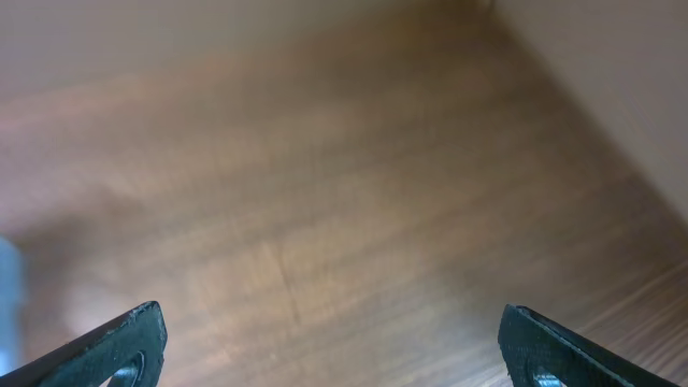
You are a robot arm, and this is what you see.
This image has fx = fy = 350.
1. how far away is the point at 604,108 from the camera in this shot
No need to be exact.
Roughly 50 cm
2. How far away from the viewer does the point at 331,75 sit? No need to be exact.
Roughly 50 cm
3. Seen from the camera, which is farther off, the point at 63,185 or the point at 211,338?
The point at 63,185
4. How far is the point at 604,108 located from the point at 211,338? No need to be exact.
Roughly 60 cm
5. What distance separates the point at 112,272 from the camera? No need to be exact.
Roughly 36 cm
